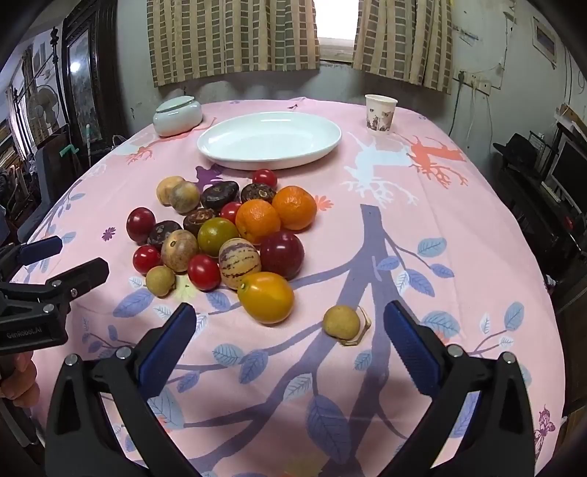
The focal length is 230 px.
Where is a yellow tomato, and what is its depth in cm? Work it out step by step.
Pixel: (266, 294)
Edges: (246, 276), (287, 316)
Size in pixels = √((287 − 246)² + (316 − 276)²) = 57 px
Real size ≈ 4.1 cm
Distance = focal length × real size ÷ size in pixels = 230 × 4.1 ÷ 57 = 16.5 cm
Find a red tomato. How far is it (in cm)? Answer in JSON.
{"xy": [202, 269], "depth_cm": 18.1}
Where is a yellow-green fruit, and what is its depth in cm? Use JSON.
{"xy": [341, 321], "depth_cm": 14.9}
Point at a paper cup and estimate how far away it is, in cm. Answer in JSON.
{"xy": [380, 106], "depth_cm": 38.4}
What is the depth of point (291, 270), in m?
0.188
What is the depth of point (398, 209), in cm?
25.8
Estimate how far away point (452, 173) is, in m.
0.307
